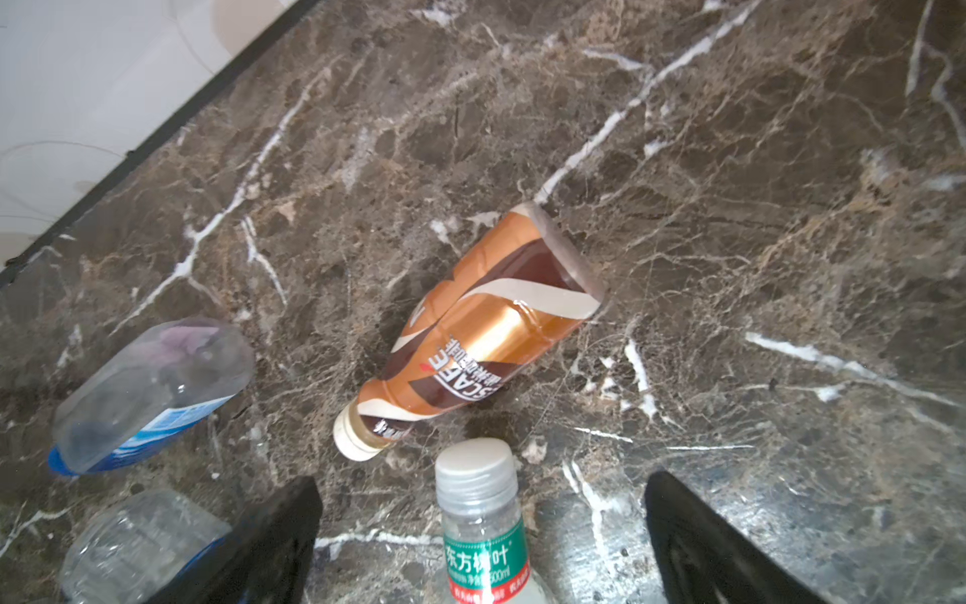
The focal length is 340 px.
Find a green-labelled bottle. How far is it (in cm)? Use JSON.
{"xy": [478, 539], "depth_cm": 15.3}
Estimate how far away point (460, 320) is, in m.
0.14
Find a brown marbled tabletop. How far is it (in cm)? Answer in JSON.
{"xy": [757, 182], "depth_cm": 16.8}
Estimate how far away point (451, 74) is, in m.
0.21
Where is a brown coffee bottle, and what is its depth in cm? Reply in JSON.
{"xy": [471, 335], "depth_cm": 14.3}
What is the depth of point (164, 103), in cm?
28.4
